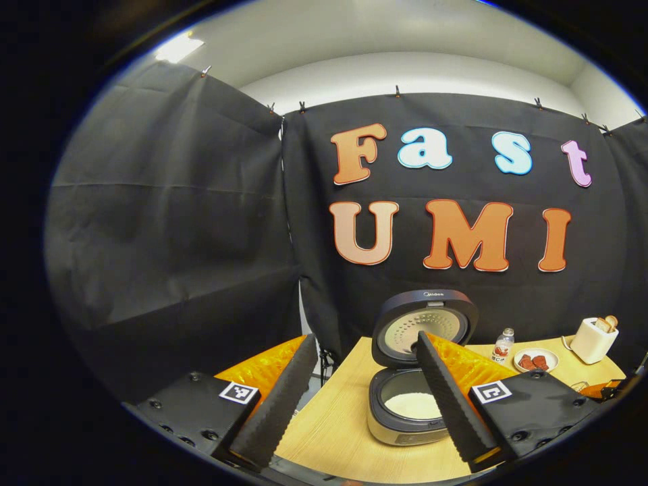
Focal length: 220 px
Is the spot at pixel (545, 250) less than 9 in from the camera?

no

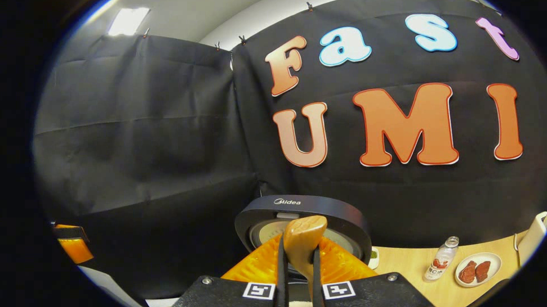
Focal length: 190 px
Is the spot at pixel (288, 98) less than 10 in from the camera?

no

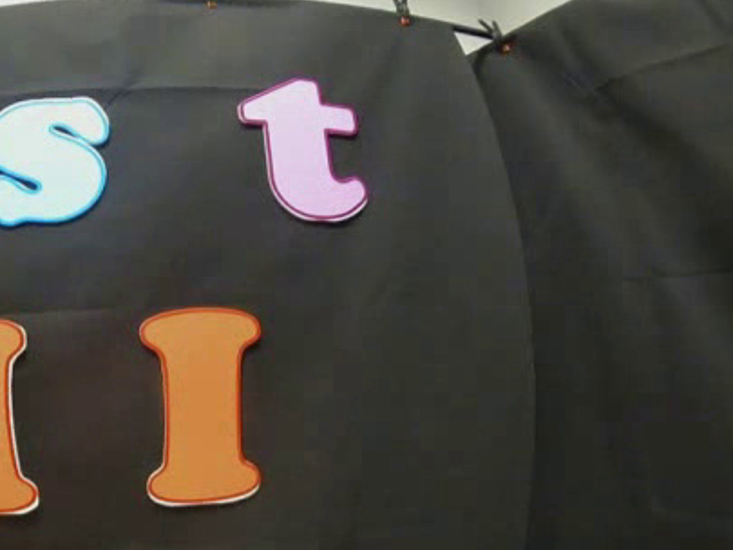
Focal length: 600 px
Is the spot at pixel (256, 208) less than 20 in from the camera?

no

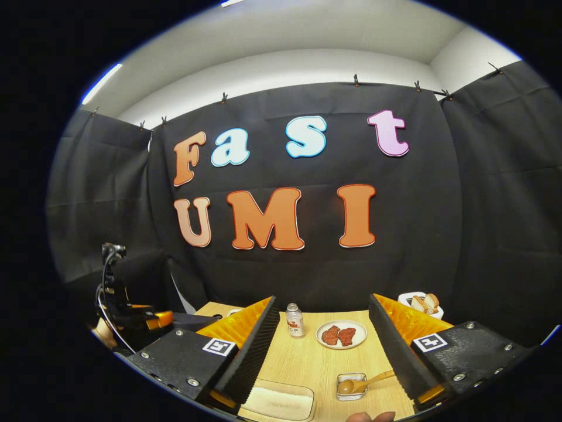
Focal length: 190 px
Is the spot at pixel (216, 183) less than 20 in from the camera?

no

